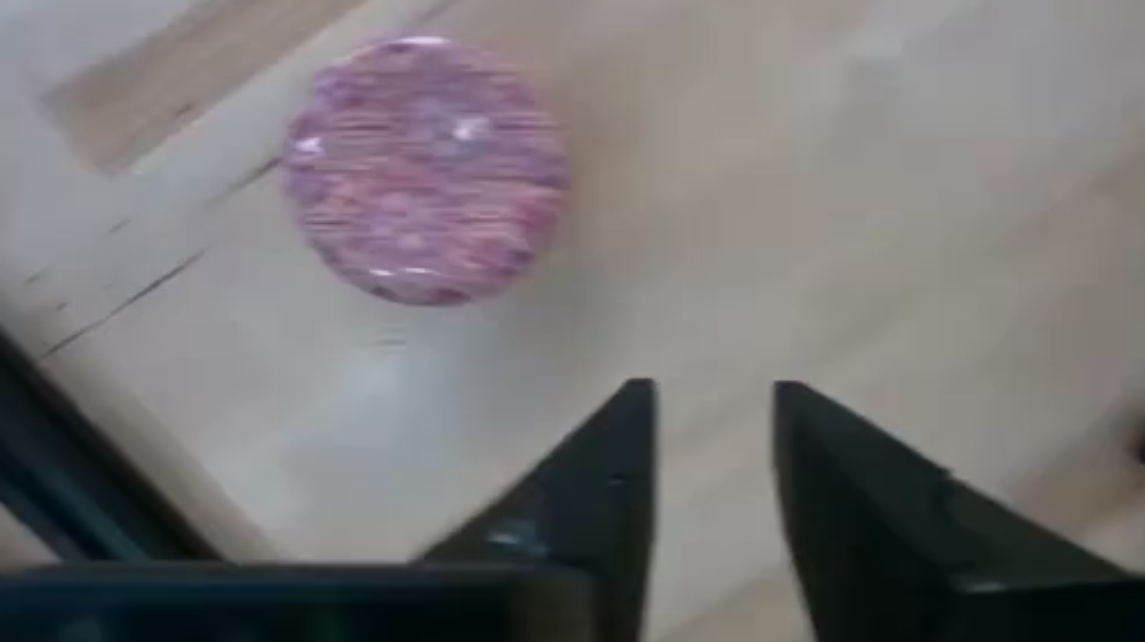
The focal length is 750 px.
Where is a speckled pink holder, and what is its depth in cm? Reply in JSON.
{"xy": [427, 166], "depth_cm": 17.1}
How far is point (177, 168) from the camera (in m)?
0.205
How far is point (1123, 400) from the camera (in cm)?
24.7
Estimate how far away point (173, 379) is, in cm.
21.9
